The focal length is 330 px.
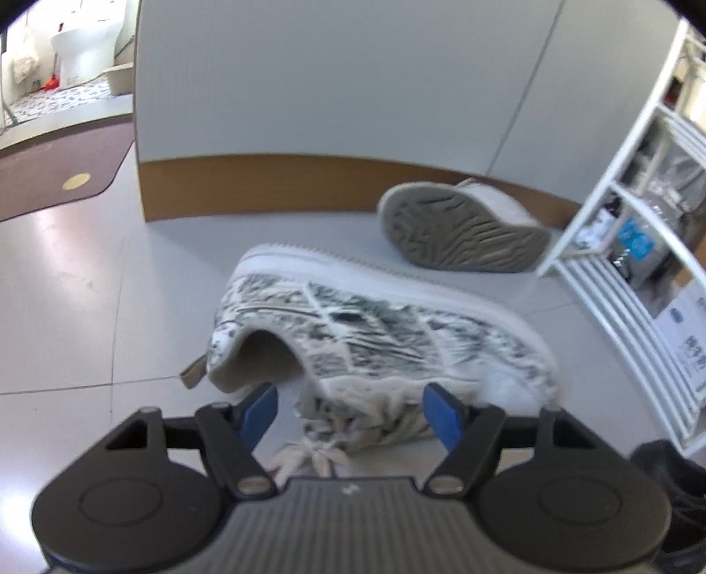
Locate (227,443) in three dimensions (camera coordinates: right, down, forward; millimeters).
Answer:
(-32, 34, 76)

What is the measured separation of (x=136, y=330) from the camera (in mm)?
262

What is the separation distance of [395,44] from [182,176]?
0.286 meters

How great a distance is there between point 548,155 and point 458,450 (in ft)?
1.964

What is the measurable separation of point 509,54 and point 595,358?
18.19 inches

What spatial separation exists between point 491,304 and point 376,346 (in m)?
0.105

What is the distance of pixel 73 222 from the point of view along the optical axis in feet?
1.062

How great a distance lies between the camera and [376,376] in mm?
193

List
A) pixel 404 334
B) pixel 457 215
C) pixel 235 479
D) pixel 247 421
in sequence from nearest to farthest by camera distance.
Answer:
1. pixel 235 479
2. pixel 247 421
3. pixel 404 334
4. pixel 457 215

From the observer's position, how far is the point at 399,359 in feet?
0.683

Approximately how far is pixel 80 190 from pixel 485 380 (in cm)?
60.2

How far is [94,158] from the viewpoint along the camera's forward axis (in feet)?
1.424

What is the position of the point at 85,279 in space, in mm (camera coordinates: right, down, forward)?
(-295, -37, 277)

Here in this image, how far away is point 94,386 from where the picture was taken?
21.6cm

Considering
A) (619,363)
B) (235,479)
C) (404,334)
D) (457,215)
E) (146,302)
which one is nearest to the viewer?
(235,479)

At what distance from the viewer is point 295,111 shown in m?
0.304

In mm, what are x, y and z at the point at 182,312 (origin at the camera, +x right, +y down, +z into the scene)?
(-162, 0, 287)

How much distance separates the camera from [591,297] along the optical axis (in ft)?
1.580

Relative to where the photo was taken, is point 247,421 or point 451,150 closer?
point 247,421

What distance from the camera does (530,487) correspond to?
0.057 meters

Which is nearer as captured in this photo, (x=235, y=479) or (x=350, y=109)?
(x=235, y=479)

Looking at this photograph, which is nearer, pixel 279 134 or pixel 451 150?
pixel 279 134

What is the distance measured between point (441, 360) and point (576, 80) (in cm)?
53.1
